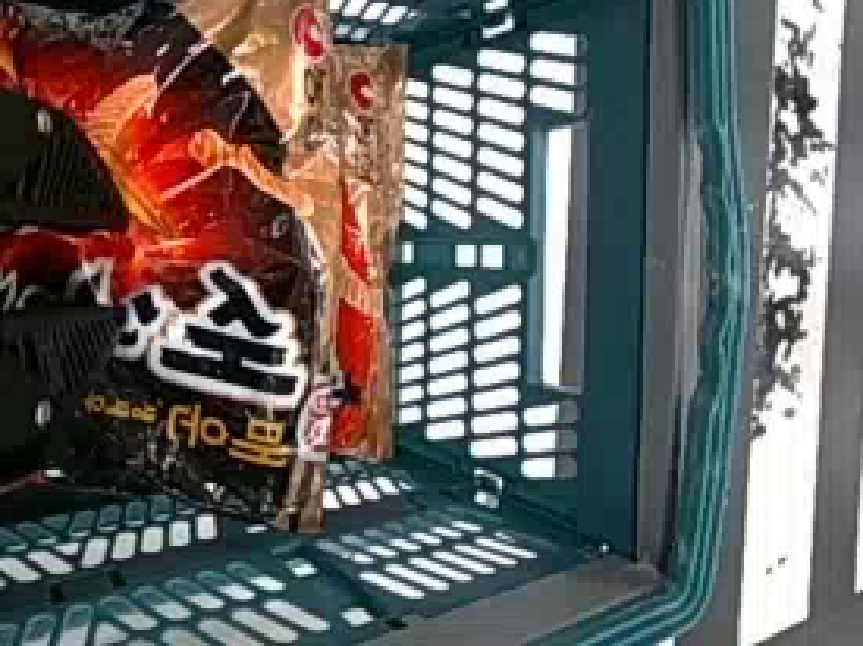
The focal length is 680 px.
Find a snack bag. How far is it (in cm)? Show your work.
Position in the image: (368, 67)
Edges: (356, 452), (370, 48)
Size in pixels = sqrt((370 - 356)^2 + (452 - 48)^2) = 404 px
True size: about 16.3 cm
Depth = focal length * true size / size in pixels = 680 * 16.3 / 404 = 27.4 cm
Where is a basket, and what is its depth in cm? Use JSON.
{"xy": [531, 534], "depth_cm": 22.4}
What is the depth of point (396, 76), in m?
0.28
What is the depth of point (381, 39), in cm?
28.4
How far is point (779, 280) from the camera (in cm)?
198.9
